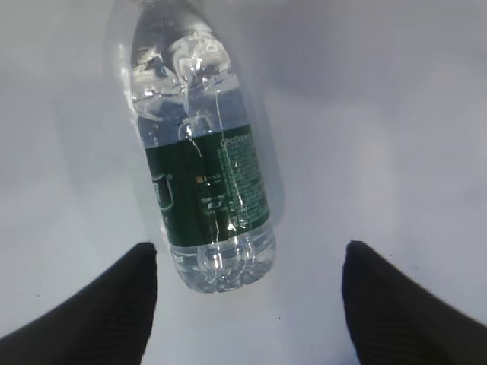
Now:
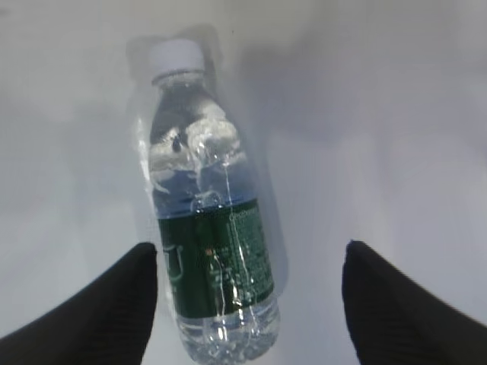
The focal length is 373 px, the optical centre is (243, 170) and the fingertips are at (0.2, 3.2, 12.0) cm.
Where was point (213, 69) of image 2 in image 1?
out of view
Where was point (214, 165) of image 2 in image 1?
[202, 88]
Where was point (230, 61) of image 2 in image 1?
out of view
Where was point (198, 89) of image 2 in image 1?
[183, 2]
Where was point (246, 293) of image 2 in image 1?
[240, 220]
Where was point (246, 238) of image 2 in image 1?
[239, 165]
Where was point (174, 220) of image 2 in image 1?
[162, 147]
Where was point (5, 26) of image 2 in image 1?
out of view
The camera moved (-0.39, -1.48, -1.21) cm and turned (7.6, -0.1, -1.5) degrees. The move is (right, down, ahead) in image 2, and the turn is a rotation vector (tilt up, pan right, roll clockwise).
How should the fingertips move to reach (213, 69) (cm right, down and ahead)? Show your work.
Match in image 1: out of view, so can't triangulate
Depth ≈ 25.1 cm
Right of the camera = (x − centre x) × depth / focal length = (213 − 243) × 25.1 / 373 = -2.0 cm
Down from the camera = (y − centre y) × depth / focal length = (69 − 170) × 25.1 / 373 = -6.8 cm
From the fingertips = (right, down, depth) − fingertips = (-2.0, -6.8, 25.1) − (0.2, 3.2, 12.0) = (-2.2, -10.0, 13.1) cm
Between the fingers? no
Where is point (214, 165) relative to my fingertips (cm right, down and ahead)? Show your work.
Match in image 1: (202, 88)
Lens distortion: small
Without the rotation = (202, 88) rotated by (-7.6, 0.1, 1.5) degrees = (205, 138)
Disparity in y = 138 − 165 = -27 px
Pixels from centre = 138 − 170 = -32 px
Depth = (focal length × move down − pixels from centre × move ahead) / disparity = (373 × (-1.48) − (-32) × (-1.21)) / (-27) = (-552.04 − 38.72) / (-27) = -590.76 / (-27) = 21.9 cm
Right of the camera = (x − centre x) × depth / focal length = (214 − 243) × 21.9 / 373 = -1.7 cm
Down from the camera = (y − centre y) × depth / focal length = (165 − 170) × 21.9 / 373 = -0.3 cm
From the fingertips = (right, down, depth) − fingertips = (-1.7, -0.3, 21.9) − (0.2, 3.2, 12.0) = (-1.9, -3.5, 9.9) cm
Between the fingers? no
